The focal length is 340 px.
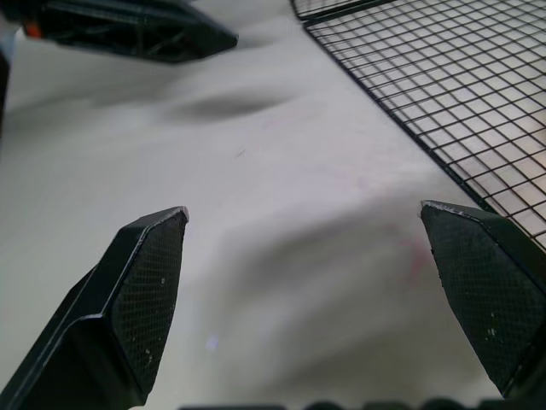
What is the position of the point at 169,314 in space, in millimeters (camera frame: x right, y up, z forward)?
(-25, -28, 85)

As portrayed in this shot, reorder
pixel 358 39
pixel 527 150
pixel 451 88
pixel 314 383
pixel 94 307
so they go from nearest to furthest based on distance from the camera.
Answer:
pixel 94 307, pixel 314 383, pixel 527 150, pixel 451 88, pixel 358 39

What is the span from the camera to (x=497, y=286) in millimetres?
69

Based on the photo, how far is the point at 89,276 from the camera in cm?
6.5

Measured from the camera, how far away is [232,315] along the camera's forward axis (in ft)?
0.43

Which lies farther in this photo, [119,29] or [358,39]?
[358,39]

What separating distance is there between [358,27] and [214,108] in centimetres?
14.2

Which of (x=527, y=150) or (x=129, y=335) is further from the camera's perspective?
(x=527, y=150)

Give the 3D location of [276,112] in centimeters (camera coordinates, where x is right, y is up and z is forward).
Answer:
(0.5, 5.8, 21.1)

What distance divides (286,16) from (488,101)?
0.18 m

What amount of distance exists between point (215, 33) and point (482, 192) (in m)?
0.14

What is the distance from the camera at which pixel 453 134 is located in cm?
18.4

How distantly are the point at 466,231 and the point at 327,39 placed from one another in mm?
224

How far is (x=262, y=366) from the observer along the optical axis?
0.393 ft

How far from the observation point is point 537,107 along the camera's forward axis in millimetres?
190

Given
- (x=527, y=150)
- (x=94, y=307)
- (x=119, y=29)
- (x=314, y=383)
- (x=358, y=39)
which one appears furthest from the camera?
(x=358, y=39)

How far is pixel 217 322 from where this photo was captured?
0.13 metres

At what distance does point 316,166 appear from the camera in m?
0.18

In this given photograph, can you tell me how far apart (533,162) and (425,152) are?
5.1cm

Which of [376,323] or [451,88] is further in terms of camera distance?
[451,88]

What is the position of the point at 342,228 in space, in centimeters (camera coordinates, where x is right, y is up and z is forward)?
(3.3, -1.1, 15.2)

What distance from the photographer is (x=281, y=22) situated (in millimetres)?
281

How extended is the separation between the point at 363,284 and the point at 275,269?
0.04 m
